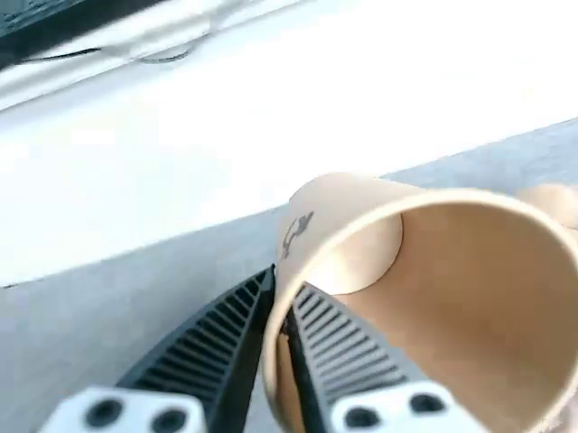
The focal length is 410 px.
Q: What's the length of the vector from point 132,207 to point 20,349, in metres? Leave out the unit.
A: 0.211
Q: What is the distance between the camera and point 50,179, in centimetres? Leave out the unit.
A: 43.0
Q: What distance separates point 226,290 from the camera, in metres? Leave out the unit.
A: 0.445
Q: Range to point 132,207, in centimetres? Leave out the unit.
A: 48.0
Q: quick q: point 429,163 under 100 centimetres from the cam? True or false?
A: true
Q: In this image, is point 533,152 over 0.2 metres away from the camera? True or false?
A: true
